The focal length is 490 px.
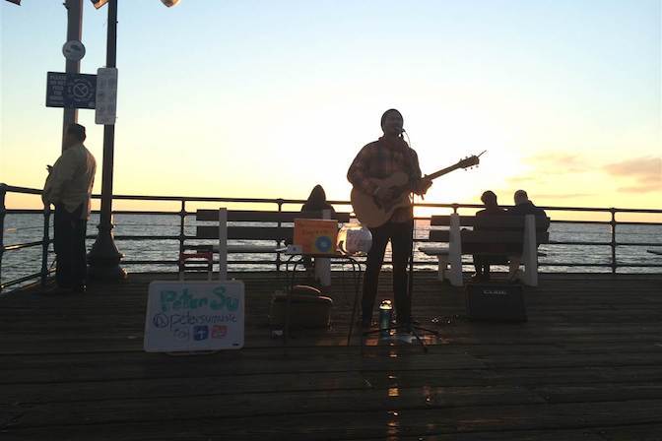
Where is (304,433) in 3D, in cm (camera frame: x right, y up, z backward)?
(-11, -92, -212)

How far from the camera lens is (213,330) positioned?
3.41 m

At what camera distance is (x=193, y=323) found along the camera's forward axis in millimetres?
3393

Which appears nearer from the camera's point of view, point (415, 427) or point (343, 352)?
point (415, 427)

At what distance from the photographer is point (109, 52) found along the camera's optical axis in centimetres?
710

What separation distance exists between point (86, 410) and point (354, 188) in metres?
2.73

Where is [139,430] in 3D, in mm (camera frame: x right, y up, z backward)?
(-826, -907, -2127)

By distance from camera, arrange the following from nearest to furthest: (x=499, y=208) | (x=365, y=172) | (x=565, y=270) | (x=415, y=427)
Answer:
(x=415, y=427)
(x=365, y=172)
(x=499, y=208)
(x=565, y=270)

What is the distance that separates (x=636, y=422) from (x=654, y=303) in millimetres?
4563

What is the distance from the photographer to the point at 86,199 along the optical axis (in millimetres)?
5742

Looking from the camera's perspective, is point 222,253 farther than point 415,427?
Yes

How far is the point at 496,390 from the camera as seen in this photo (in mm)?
2787

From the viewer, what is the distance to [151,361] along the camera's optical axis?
3225 mm

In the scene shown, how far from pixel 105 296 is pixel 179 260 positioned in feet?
3.05

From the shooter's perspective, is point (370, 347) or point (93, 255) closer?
point (370, 347)

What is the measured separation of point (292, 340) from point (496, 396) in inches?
68.3

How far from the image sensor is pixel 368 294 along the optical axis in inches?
176

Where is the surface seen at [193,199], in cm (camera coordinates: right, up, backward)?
(-230, 35, -827)

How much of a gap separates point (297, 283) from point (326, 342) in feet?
11.2

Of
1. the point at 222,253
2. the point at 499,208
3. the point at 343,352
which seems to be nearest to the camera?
the point at 343,352

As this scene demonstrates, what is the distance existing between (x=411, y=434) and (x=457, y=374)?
3.34 feet

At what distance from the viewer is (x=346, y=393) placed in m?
2.66

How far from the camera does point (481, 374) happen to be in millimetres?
3084
